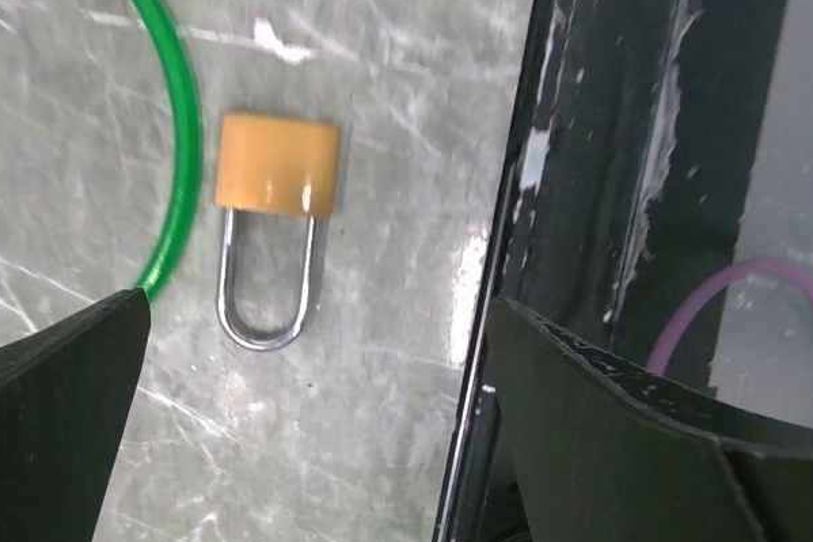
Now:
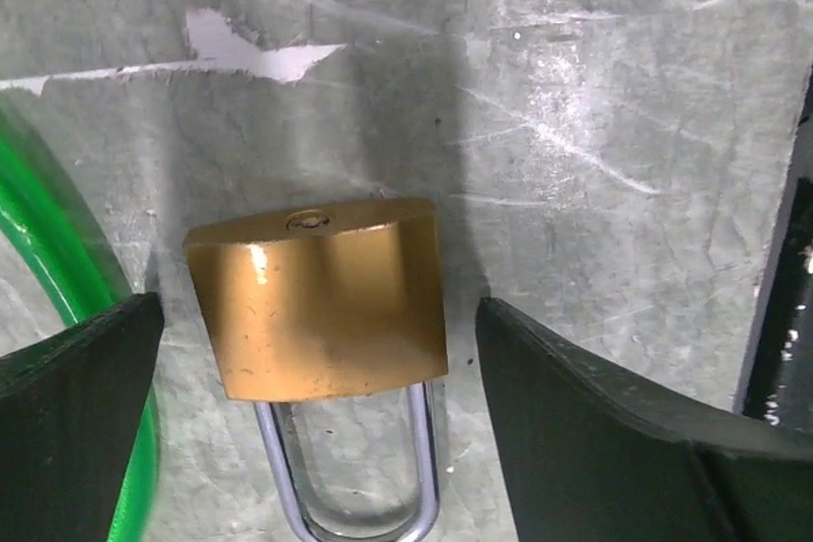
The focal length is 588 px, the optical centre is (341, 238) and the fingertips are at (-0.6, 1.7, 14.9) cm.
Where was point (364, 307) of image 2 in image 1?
[298, 168]
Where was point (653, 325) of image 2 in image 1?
[438, 233]
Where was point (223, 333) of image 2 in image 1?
[226, 160]
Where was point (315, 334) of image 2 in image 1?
[270, 173]
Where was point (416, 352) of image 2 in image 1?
[316, 202]
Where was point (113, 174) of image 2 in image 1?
[197, 81]
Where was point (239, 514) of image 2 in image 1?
[183, 311]
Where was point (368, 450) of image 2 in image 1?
[274, 280]
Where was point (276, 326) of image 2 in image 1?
[252, 164]
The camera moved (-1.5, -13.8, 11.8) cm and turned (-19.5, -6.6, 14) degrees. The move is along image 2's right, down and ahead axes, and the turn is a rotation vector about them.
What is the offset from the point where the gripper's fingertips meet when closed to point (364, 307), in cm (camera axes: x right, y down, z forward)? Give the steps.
Same point in image 1: (298, 168)
Lens distortion: small
With the camera's turn undone = (298, 168) rotated by (19.5, 6.6, -14) degrees = (321, -44)
Shift in y = -44 - 307 = -351 px
Pixels from centre = -44 - 238 = -282 px
Depth = (focal length * move down - pixels from centre * move ahead) / shift = (588 * (-13.8) - (-282) * 11.8) / (-351) = (-8114.4 - (-3327.6)) / (-351) = -4786.8 / (-351) = 13.6 cm
Right of the camera = (x - centre x) * depth / focal length = (364 - 341) * 13.6 / 588 = 0.5 cm
Down from the camera = (y - centre y) * depth / focal length = (307 - 238) * 13.6 / 588 = 1.6 cm
From the fingertips = (right, down, depth) - fingertips = (0.5, 1.6, 13.6) - (-0.6, 1.7, 14.9) = (1.1, -0.1, -1.3) cm
Between the fingers? maybe
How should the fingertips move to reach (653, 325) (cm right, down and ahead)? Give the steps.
Same point in image 1: (438, 233)
Lens distortion: small
With the camera's turn undone = (438, 233) rotated by (19.5, 6.6, -14) degrees = (488, -13)
Shift in y = -13 - 325 = -338 px
Pixels from centre = -13 - 238 = -251 px
Depth = (focal length * move down - pixels from centre * move ahead) / shift = (588 * (-13.8) - (-251) * 11.8) / (-338) = (-8114.4 - (-2961.8)) / (-338) = -5152.6 / (-338) = 15.2 cm
Right of the camera = (x - centre x) * depth / focal length = (653 - 341) * 15.2 / 588 = 8.1 cm
Down from the camera = (y - centre y) * depth / focal length = (325 - 238) * 15.2 / 588 = 2.2 cm
From the fingertips = (right, down, depth) - fingertips = (8.1, 2.2, 15.2) - (-0.6, 1.7, 14.9) = (8.7, 0.5, 0.3) cm
Between the fingers? no
